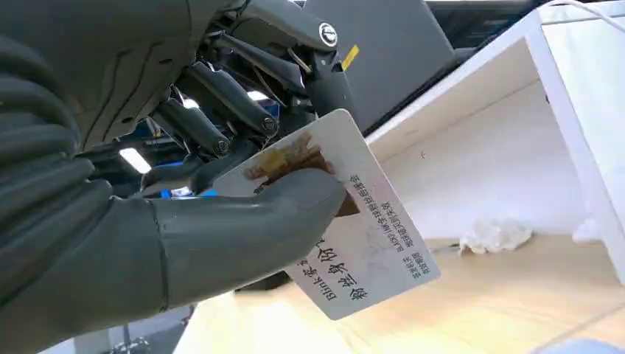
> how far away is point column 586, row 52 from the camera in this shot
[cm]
It's roughly 27.1 centimetres from the lens.
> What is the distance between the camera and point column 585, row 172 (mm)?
254 millimetres from the camera.
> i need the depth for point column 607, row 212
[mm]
It's roughly 246 millimetres from the lens.
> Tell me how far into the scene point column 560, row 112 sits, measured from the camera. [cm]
The camera is 26.2 centimetres from point column 560, row 112.
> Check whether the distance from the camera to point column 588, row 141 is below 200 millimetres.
No.
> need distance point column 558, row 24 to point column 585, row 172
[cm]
12.9 centimetres or so.
